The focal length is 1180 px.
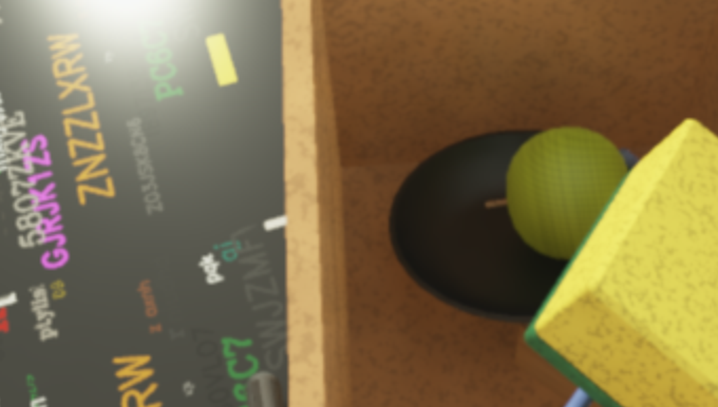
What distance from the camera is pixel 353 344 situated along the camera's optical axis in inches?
23.17

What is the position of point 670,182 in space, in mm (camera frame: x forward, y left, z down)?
(389, -102, -7)

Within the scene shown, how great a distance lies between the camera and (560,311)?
363mm

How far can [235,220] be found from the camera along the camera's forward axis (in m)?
0.633

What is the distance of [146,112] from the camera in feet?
2.212

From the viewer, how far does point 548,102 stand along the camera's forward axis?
1.974 ft

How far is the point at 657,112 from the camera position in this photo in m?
0.614

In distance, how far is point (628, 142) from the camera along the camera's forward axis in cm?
63.7

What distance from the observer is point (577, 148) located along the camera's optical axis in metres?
0.516

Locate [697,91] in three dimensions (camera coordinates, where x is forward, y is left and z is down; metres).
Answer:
(0.586, -0.167, -0.055)

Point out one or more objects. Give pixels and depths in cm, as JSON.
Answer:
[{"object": "sponge", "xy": [683, 294], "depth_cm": 36.4}]
